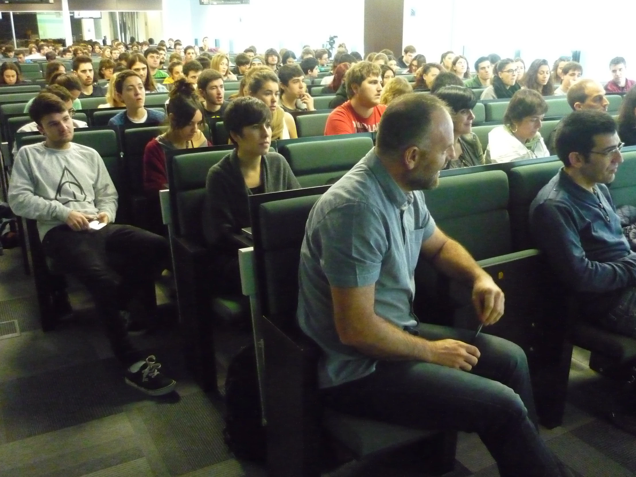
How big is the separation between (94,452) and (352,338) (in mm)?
1169

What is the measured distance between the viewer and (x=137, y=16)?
22.4 meters

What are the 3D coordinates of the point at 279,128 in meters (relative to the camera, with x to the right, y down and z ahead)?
(-0.23, -0.66, 3.55)

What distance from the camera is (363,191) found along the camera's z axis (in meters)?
1.35

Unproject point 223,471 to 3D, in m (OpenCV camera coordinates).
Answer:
(-0.30, 0.75, 1.89)

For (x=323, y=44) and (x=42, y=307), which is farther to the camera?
(x=323, y=44)

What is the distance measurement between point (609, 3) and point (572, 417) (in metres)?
7.20

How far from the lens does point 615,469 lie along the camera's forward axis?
1.88 m

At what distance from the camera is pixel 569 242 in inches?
73.2

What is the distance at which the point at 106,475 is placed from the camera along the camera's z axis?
1.88 meters

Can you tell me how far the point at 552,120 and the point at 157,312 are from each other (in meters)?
2.66

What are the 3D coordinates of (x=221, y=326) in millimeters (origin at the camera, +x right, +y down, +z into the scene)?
(-476, 434, 2910)

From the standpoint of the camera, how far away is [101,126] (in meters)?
3.33

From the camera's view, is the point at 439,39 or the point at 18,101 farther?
the point at 439,39

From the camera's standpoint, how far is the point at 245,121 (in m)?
2.33

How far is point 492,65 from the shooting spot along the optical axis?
23.6 feet

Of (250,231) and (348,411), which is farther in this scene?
(250,231)

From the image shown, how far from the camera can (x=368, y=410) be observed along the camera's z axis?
140 cm

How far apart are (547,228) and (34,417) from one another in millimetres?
1952

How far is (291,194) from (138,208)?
166cm

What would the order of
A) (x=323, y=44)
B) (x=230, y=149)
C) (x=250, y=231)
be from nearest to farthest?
1. (x=250, y=231)
2. (x=230, y=149)
3. (x=323, y=44)

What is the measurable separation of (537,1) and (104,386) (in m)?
8.52

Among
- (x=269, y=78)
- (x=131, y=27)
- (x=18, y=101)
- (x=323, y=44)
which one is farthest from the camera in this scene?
(x=131, y=27)
